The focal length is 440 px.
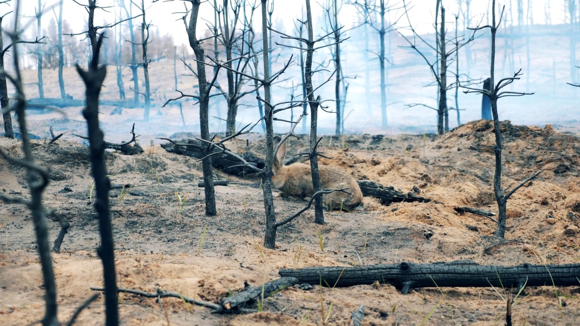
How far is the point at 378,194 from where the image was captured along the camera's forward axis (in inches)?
332

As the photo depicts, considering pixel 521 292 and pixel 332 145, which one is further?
pixel 332 145

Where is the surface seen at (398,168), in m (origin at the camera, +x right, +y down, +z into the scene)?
(2.64, 0.13, 10.54)

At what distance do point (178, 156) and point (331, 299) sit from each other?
8547 millimetres

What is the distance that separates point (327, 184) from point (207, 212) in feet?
8.92

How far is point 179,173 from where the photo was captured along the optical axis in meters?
9.91

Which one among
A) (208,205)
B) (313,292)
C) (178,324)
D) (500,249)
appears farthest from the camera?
(208,205)

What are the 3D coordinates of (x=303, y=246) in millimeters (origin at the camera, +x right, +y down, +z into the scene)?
(162, 1021, 5289)

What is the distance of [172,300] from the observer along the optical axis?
2.88 m

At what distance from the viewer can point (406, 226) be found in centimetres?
616

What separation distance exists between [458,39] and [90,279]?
65643 mm

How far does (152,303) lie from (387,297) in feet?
5.76

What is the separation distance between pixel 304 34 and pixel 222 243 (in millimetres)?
33535

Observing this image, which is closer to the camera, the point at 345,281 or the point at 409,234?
the point at 345,281

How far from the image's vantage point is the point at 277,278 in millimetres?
3621

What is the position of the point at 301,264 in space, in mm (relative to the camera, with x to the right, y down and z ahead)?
(112, 982, 4219)

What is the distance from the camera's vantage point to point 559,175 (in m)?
9.66

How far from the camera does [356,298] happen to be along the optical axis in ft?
11.0

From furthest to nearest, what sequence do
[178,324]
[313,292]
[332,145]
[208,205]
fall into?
[332,145] > [208,205] > [313,292] > [178,324]

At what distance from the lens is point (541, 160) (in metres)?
10.6

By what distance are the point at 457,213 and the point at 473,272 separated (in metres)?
3.95

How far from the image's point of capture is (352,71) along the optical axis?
55062mm

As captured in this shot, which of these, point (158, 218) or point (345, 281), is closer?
point (345, 281)
